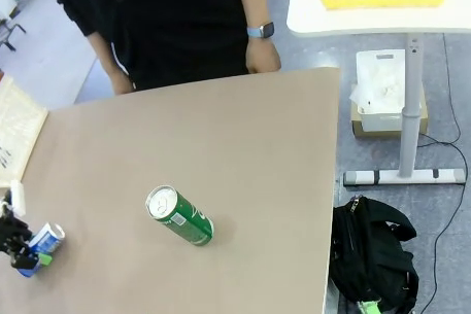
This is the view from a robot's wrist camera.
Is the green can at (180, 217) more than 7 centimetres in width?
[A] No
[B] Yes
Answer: A
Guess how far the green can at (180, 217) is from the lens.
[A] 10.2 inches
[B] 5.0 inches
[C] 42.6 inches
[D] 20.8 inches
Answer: D
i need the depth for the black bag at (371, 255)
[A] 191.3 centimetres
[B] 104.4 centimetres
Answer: B
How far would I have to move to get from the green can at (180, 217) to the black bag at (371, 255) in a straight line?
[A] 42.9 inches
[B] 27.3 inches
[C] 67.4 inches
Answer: B
